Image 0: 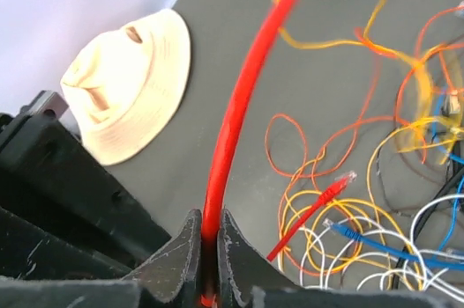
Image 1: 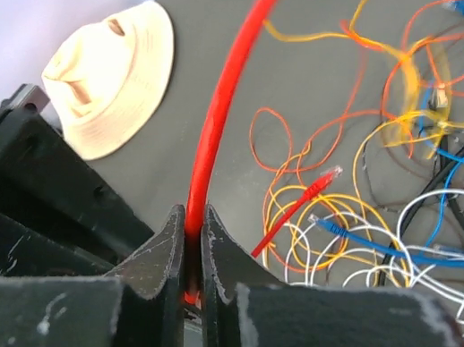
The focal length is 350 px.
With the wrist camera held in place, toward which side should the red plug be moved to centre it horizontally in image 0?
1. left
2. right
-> 1.
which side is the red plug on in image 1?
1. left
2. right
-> 2.
